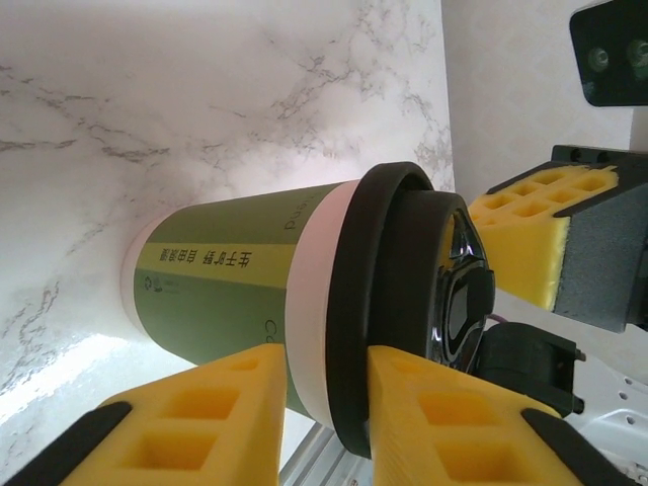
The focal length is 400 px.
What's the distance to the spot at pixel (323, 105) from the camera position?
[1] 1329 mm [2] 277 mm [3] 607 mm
2
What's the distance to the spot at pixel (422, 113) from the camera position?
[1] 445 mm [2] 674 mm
1
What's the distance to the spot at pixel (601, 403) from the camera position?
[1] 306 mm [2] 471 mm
1
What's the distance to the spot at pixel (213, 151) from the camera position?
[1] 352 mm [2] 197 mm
2
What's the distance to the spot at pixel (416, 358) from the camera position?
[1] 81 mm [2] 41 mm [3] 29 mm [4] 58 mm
1
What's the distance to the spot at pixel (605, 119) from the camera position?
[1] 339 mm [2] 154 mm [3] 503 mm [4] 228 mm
3
